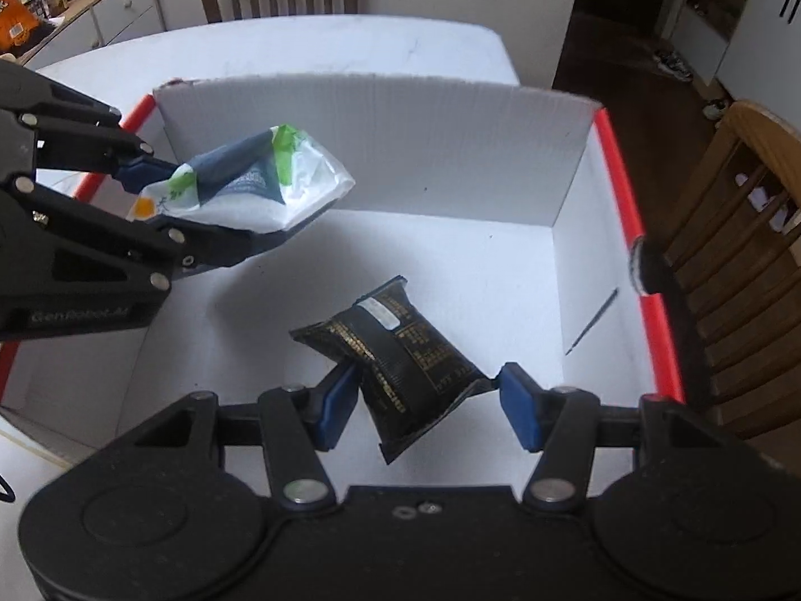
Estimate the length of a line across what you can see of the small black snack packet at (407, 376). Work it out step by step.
True size ≈ 5.1 cm
Opposite edges: (353, 305), (440, 420)
Size in pixels = √((440 - 353)² + (420 - 305)²) = 144 px
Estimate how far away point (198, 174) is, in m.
0.163
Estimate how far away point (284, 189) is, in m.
0.179
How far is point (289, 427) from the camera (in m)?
0.076
